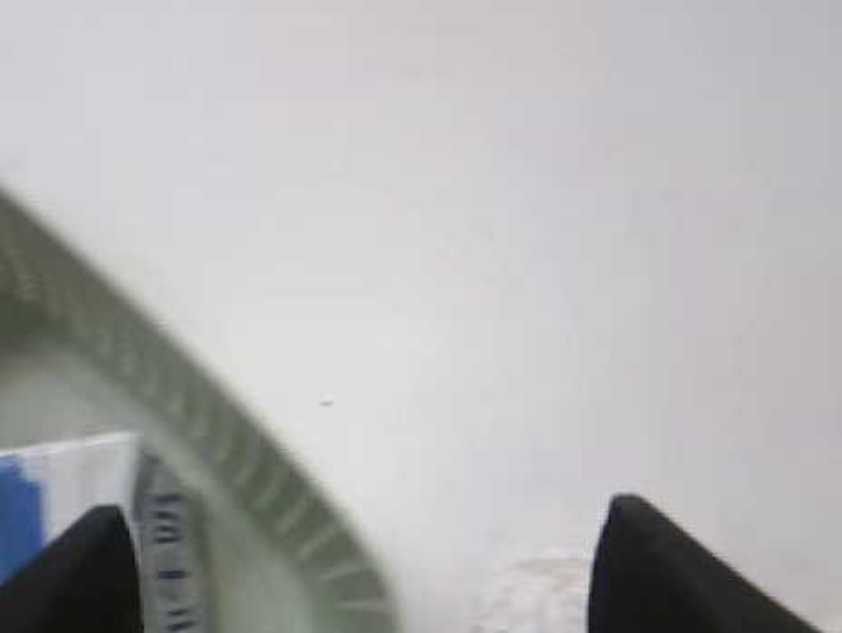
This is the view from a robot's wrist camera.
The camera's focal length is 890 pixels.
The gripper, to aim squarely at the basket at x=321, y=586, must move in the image down.
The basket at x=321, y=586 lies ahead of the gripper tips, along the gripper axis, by 18 cm.
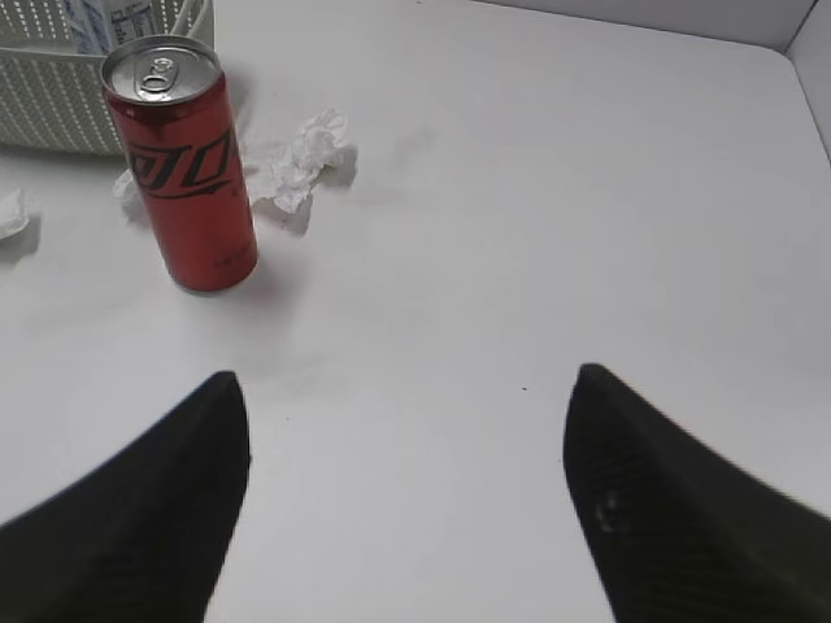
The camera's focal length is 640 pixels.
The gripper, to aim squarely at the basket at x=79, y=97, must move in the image up.
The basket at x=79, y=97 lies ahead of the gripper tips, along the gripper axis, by 33 cm.
